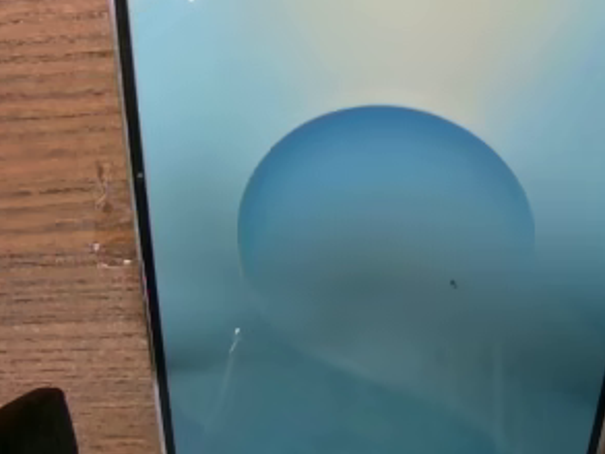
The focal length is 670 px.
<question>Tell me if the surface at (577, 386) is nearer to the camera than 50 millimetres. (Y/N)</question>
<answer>N</answer>
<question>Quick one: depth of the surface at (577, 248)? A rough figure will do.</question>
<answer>Approx. 92 millimetres</answer>
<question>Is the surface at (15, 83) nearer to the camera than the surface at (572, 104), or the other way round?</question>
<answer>The surface at (572, 104)</answer>
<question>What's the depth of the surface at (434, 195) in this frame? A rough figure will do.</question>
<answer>Approx. 91 millimetres</answer>
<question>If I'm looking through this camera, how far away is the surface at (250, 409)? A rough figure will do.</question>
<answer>Approx. 114 millimetres</answer>
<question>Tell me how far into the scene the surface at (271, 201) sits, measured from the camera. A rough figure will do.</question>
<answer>Approx. 96 millimetres</answer>
